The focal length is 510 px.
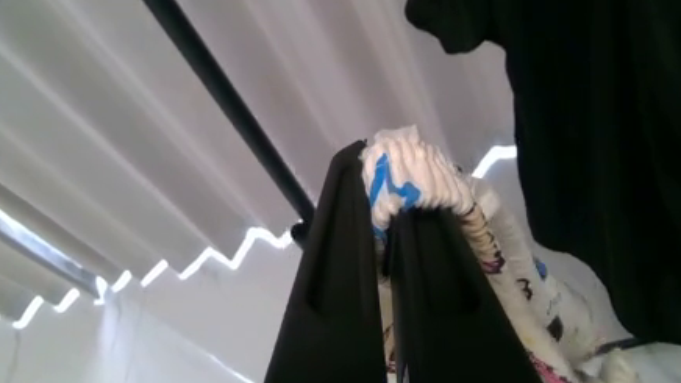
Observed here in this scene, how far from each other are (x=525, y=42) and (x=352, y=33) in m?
0.69

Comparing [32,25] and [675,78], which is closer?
[675,78]

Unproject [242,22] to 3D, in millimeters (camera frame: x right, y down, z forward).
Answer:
(-204, -353, 1044)

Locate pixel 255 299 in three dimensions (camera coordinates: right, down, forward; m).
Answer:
(-0.246, 0.311, 1.476)

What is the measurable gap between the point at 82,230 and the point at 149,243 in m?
0.20

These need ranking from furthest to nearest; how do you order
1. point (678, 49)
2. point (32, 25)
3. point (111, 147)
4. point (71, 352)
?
point (71, 352)
point (111, 147)
point (32, 25)
point (678, 49)

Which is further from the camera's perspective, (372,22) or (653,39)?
(372,22)

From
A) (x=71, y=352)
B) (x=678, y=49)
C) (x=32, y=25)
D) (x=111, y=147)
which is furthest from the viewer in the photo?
(x=71, y=352)

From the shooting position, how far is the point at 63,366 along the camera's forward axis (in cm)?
160.9

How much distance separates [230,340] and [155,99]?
70.0cm

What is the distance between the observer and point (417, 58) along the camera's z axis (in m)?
1.14

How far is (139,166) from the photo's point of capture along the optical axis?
4.356ft

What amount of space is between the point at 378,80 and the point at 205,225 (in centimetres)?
70.1

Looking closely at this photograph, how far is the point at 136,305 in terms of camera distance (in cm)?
163.2

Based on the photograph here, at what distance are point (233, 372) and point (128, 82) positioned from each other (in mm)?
802

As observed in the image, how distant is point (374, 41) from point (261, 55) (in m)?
0.25

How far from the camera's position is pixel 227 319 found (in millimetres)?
1479

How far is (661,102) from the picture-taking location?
0.42 meters

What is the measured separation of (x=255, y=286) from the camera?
1.50 metres

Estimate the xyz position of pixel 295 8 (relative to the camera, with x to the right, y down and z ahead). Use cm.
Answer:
(-9.1, -37.6, 102.8)

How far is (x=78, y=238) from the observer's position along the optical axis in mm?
1533

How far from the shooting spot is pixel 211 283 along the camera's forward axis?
156.9 cm

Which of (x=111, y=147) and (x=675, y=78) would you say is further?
(x=111, y=147)
